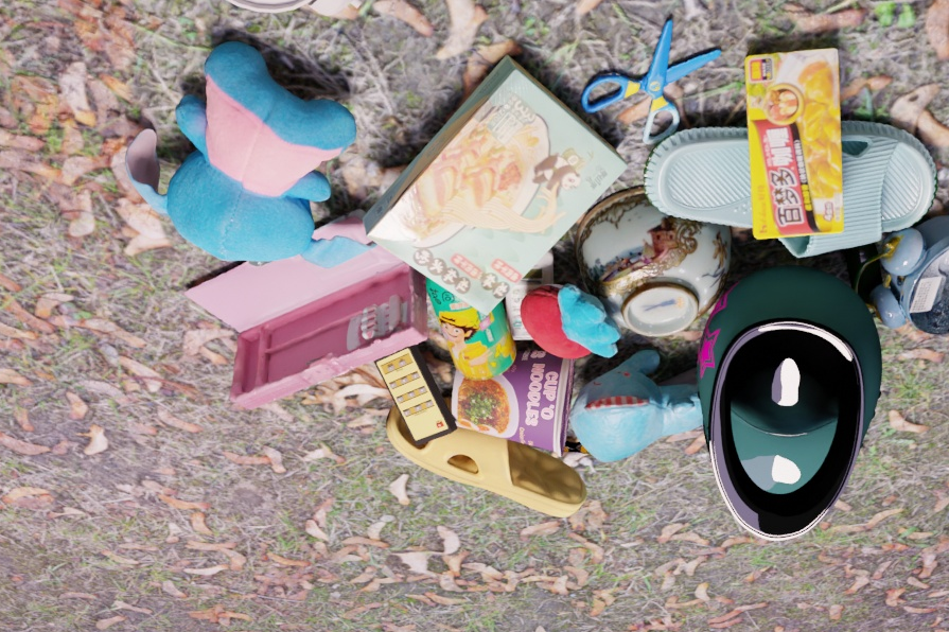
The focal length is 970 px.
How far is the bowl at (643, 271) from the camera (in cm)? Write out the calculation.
Edge pixels: (577, 227), (719, 294)
Actual size across the line of sight ≈ 15.3 cm
Size in the image = sqrt((719 - 577)^2 + (294 - 227)^2) = 157 px
Depth = focal length * actual size / size in the image = 970 * 15.3 / 157 = 94.5 cm
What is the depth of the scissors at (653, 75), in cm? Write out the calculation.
Edge pixels: (708, 49), (653, 144)
Actual size across the line of sight ≈ 9.4 cm
Size in the image = sqrt((708 - 653)^2 + (144 - 49)^2) = 110 px
Depth = focal length * actual size / size in the image = 970 * 9.4 / 110 = 82.9 cm
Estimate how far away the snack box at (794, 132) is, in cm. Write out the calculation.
Edge pixels: (793, 51), (800, 237)
Actual size across the line of sight ≈ 15.6 cm
Size in the image = sqrt((800 - 793)^2 + (237 - 51)^2) = 186 px
Depth = focal length * actual size / size in the image = 970 * 15.6 / 186 = 81.4 cm
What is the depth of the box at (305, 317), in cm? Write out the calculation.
Edge pixels: (234, 354), (423, 279)
Actual size across the line of sight ≈ 20.2 cm
Size in the image = sqrt((423 - 234)^2 + (354 - 279)^2) = 203 px
Depth = focal length * actual size / size in the image = 970 * 20.2 / 203 = 96.5 cm
